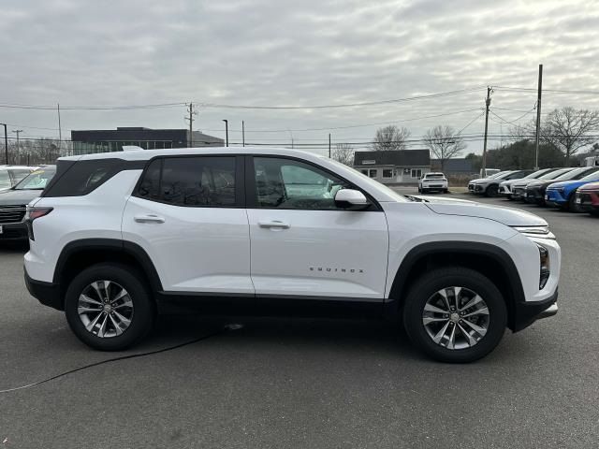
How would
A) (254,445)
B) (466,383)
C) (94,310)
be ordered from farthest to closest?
(94,310), (466,383), (254,445)

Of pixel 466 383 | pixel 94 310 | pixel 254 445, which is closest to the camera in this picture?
pixel 254 445

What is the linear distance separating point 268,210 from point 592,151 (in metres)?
70.3

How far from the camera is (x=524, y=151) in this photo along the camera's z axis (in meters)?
64.1

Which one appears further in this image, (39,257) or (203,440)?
(39,257)

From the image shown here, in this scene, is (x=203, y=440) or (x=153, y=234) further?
(x=153, y=234)

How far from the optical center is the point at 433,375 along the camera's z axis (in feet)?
12.3

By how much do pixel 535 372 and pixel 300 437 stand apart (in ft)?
6.75

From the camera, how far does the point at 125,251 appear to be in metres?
4.15

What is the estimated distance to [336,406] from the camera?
327cm

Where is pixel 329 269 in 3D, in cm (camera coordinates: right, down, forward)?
(25, 37, 391)

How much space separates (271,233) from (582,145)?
73130 mm

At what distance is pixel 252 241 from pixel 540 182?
58.7ft

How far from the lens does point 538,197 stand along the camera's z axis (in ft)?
61.4

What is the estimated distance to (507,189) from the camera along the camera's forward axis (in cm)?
2370

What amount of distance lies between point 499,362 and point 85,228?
3734mm

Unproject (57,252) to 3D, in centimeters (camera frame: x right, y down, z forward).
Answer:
(-217, 25, 426)

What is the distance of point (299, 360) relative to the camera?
160 inches

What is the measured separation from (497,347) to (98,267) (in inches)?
144

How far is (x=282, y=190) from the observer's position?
4094 millimetres

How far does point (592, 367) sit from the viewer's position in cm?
383

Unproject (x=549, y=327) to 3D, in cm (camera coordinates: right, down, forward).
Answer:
(253, 105, 480)

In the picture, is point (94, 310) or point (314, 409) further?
point (94, 310)
